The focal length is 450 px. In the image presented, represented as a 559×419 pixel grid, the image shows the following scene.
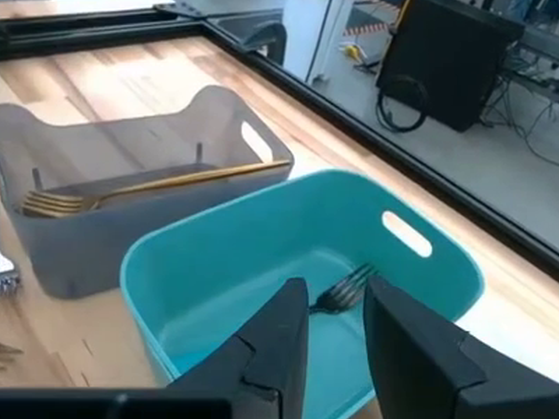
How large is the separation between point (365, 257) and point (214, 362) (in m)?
0.32

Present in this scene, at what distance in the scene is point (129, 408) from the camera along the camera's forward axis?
0.04 meters

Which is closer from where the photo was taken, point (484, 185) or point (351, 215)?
point (351, 215)

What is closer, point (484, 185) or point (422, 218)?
point (422, 218)

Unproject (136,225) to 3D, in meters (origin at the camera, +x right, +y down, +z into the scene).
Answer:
(-0.093, 0.011, 0.298)

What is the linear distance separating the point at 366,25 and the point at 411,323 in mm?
3727

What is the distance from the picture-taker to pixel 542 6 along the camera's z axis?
8.220 ft

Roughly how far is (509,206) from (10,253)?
2.11 meters

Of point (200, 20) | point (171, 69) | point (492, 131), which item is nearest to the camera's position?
point (171, 69)

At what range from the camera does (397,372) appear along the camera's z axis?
84 mm

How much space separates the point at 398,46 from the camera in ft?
7.78

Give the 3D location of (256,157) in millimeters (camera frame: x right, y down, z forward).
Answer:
(-20, -47, 410)

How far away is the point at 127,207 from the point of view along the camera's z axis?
285 mm

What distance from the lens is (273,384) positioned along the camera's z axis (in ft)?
0.19

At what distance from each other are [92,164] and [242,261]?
16.9cm

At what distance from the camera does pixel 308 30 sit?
2.29m

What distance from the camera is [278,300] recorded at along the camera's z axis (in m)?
0.09

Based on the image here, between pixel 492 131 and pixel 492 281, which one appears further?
pixel 492 131

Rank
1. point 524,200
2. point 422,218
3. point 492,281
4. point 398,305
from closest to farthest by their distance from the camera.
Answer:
point 398,305 < point 422,218 < point 492,281 < point 524,200

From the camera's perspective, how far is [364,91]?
2.64 m

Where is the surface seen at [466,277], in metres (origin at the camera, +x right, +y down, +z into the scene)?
(0.128, 0.046, 0.303)

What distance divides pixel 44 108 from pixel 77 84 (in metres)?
0.06

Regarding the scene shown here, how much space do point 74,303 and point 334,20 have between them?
89.52 inches
